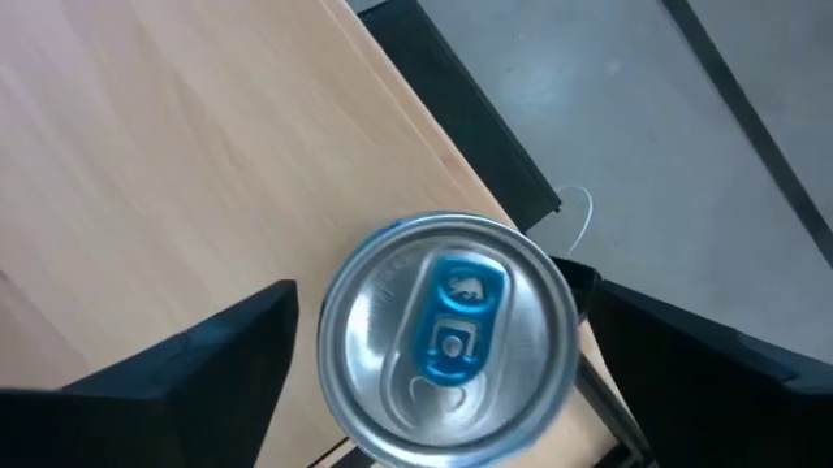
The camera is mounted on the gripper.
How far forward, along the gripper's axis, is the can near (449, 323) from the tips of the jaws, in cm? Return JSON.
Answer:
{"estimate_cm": 2.9}
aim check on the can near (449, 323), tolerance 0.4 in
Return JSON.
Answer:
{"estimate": false}
